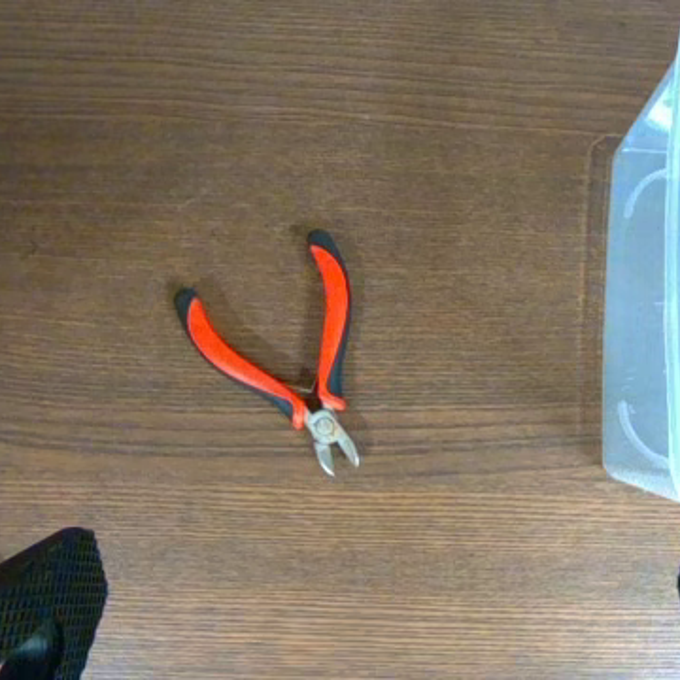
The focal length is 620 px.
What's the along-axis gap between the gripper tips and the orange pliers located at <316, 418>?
158 mm
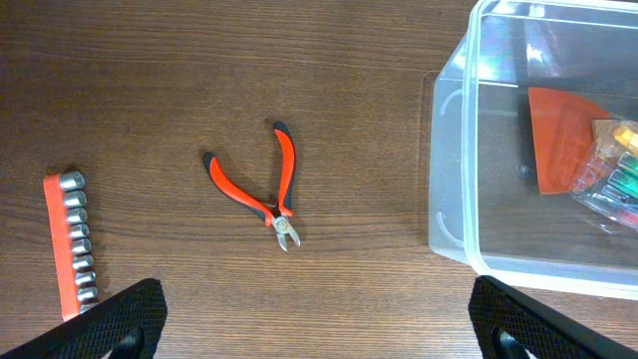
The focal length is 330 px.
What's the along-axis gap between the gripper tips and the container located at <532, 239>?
161 mm
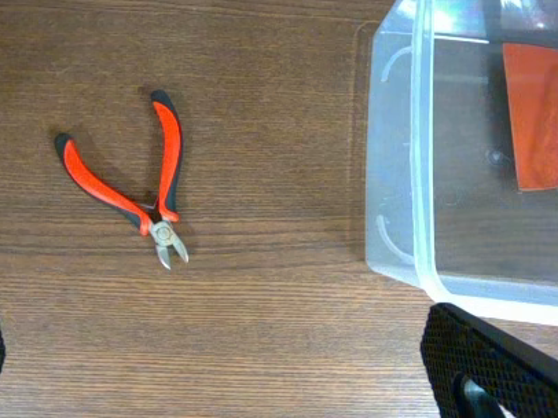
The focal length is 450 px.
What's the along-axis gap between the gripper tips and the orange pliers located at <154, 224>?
158 mm
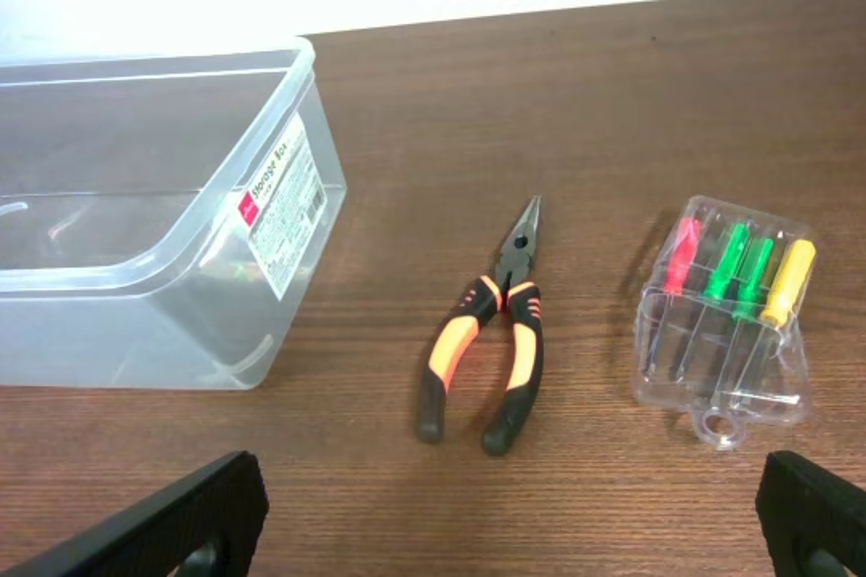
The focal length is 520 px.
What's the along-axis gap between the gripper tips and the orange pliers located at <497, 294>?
178 mm
